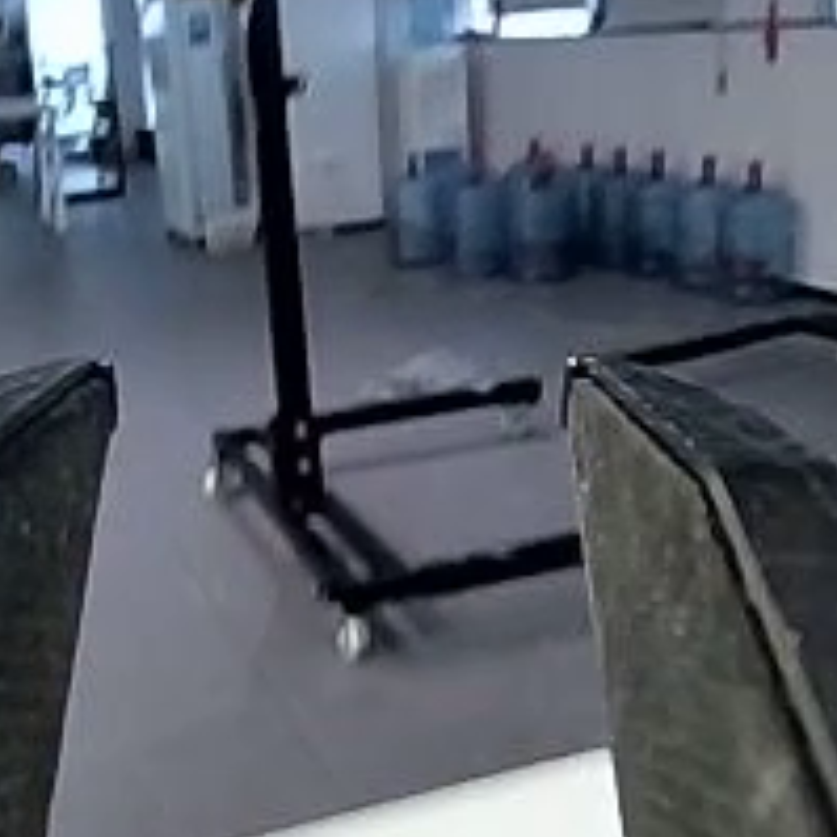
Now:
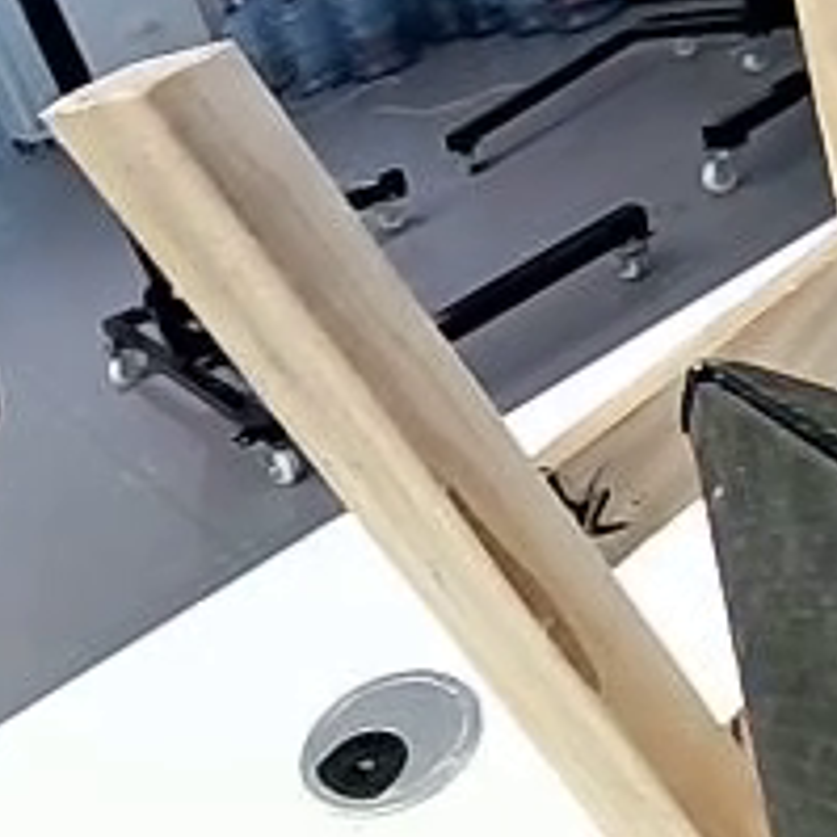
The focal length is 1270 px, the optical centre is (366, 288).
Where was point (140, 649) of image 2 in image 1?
[367, 833]
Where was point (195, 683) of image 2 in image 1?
out of view
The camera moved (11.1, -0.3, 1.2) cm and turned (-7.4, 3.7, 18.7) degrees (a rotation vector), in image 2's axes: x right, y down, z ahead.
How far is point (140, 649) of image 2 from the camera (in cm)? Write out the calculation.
Same point in image 1: (367, 833)
Lens distortion: small
With the camera's turn undone = (367, 833) rotated by (7.4, -3.7, -18.7) degrees = (429, 635)
Disparity in x = 429 − 140 = 289 px
Pixels from centre = 429 − 366 = 63 px
Depth = (focal length × move right − pixels from centre × move ahead) / disparity = (1270 × 11.1 − 63 × 1.2) / 289 = (14097 − 75.6) / 289 = 14021.4 / 289 = 48.5 cm
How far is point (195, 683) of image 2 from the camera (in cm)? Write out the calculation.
Same point in image 1: out of view, so can't triangulate
Depth by eye ≈ 46.0 cm
